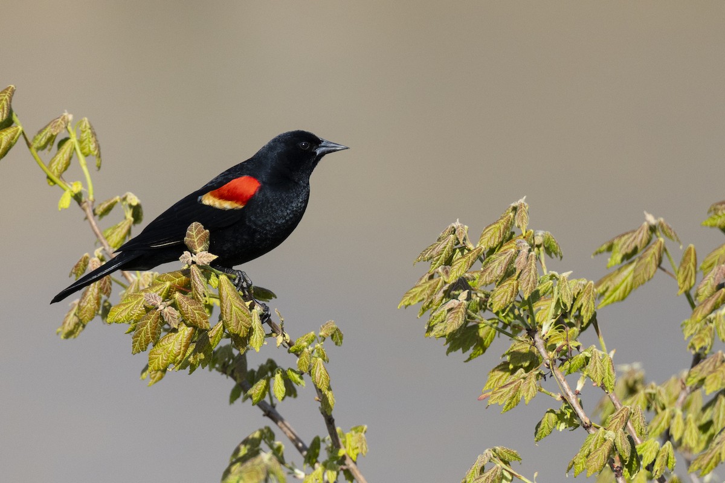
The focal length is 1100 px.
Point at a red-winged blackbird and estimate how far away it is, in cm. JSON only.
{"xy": [231, 209], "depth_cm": 69.9}
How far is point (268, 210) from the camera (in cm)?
70.9
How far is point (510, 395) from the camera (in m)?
0.478
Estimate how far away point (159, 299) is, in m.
0.485
